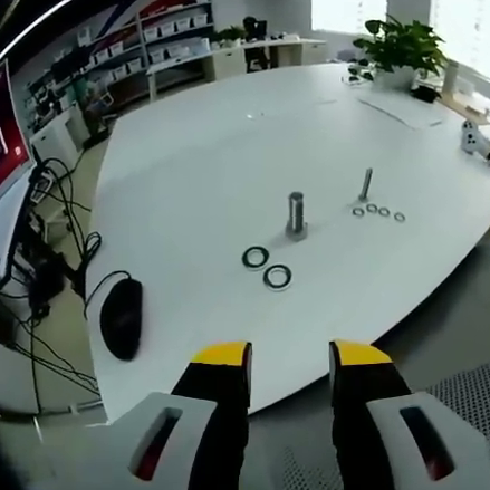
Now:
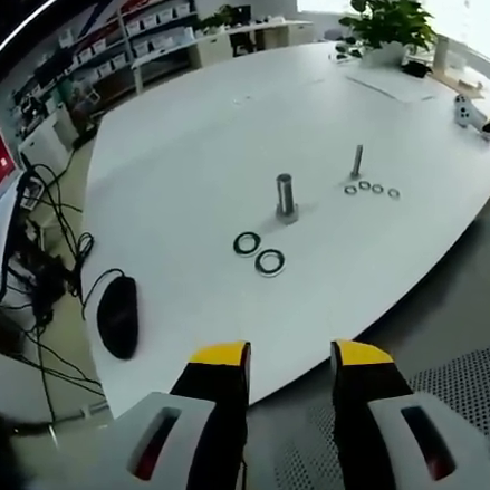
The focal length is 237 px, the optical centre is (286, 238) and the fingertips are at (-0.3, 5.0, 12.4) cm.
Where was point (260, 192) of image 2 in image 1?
[271, 208]
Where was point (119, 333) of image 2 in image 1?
[122, 334]
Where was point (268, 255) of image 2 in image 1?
[275, 270]
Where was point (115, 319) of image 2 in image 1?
[119, 321]
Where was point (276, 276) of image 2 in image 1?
[283, 291]
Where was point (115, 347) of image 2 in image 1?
[117, 348]
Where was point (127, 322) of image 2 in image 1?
[132, 324]
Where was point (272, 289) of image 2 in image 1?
[279, 303]
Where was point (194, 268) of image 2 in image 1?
[202, 277]
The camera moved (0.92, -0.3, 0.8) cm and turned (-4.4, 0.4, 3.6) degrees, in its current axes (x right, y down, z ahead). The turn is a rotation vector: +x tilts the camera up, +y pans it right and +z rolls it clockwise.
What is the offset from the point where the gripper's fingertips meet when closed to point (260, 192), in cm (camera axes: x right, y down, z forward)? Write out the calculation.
Same point in image 1: (271, 208)
Lens distortion: small
Corrected for the turn = (271, 208) rotated by (4.4, -0.4, -3.6) degrees = (267, 190)
Shift in x = 267 - 260 = 7 px, too small to triangulate
Depth ≈ 34.5 cm
Right of the camera = (x - centre x) · depth / focal length = (260 - 286) · 34.5 / 237 = -3.8 cm
Down from the camera = (y - centre y) · depth / focal length = (192 - 238) · 34.5 / 237 = -6.7 cm
Offset = (right, down, depth) - fingertips = (-3.8, -6.7, 34.5) - (-0.3, 5.0, 12.4) = (-3.5, -11.7, 22.1) cm
Is that point where the fingertips would close? no
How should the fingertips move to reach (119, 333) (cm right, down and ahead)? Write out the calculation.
Same point in image 1: (122, 334)
Lens distortion: too large to triangulate
Depth ≈ 21.5 cm
Right of the camera ≈ -19.9 cm
Down from the camera ≈ 11.4 cm
Offset = (right, down, depth) - fingertips = (-19.9, 11.4, 21.5) - (-0.3, 5.0, 12.4) = (-19.6, 6.4, 9.1) cm
Is that point where the fingertips would close? no
